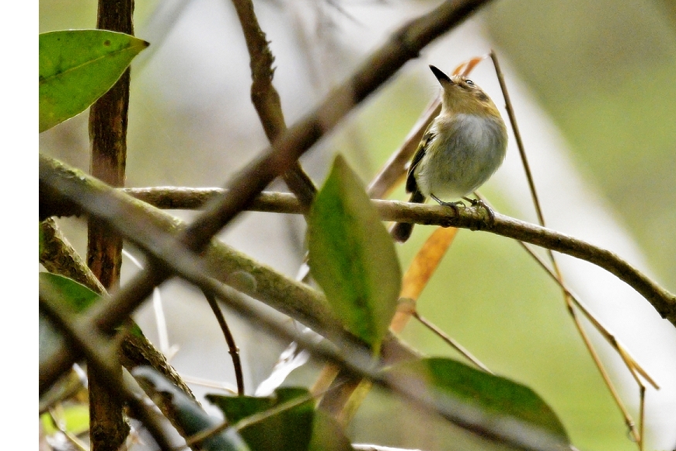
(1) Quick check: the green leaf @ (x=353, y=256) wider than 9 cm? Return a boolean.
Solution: false
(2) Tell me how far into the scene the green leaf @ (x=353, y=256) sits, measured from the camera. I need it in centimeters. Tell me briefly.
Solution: Somewhere near 54.5 cm.
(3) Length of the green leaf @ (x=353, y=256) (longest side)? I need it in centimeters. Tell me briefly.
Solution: Estimated 9.3 cm.
